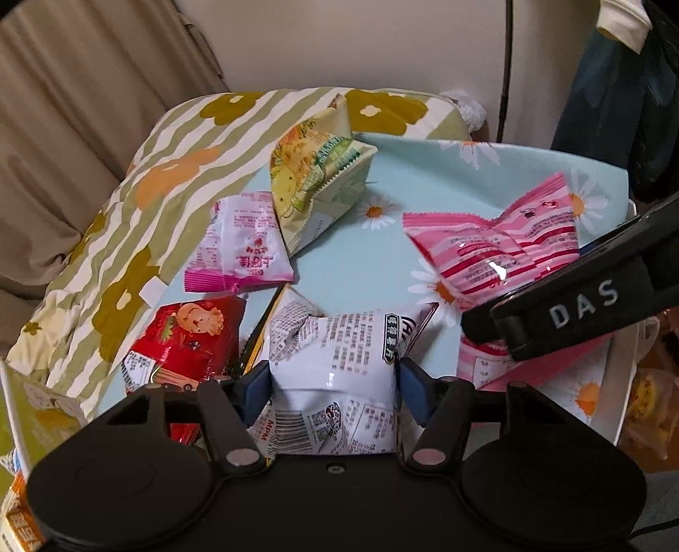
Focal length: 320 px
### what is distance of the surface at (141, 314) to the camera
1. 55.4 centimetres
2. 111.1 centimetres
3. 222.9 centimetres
1

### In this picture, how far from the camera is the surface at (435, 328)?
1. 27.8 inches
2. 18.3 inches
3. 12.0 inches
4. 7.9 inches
4

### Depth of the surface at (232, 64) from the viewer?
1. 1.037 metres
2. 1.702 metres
1

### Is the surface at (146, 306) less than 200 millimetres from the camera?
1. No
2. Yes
1

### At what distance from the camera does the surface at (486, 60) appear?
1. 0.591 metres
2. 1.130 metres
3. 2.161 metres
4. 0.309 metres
1

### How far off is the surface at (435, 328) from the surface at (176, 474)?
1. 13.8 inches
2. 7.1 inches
2

